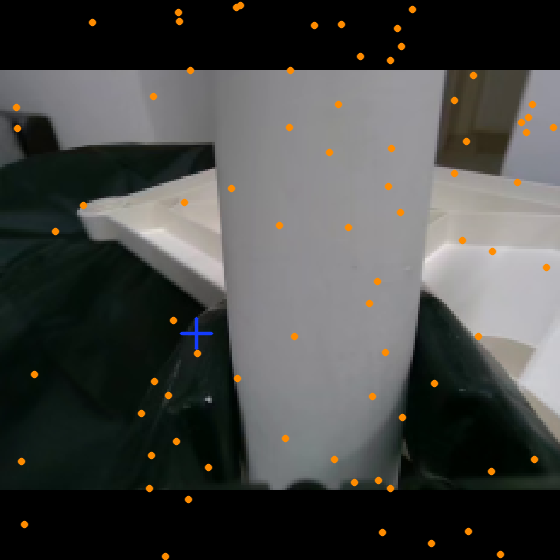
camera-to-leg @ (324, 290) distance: 6 centimeters
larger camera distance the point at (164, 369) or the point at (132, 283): the point at (132, 283)
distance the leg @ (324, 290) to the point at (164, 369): 3 centimeters
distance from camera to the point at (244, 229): 6 centimeters
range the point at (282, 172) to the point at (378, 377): 4 centimeters
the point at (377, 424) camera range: 6 centimeters
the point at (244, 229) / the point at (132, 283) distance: 25 centimeters
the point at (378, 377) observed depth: 6 centimeters
